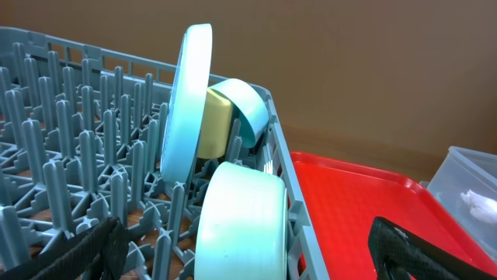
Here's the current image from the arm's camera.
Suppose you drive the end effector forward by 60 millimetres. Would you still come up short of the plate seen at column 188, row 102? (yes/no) Yes
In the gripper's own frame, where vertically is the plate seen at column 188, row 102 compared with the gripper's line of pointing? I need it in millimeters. Up by 6 millimetres
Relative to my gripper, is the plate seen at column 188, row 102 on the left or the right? Left
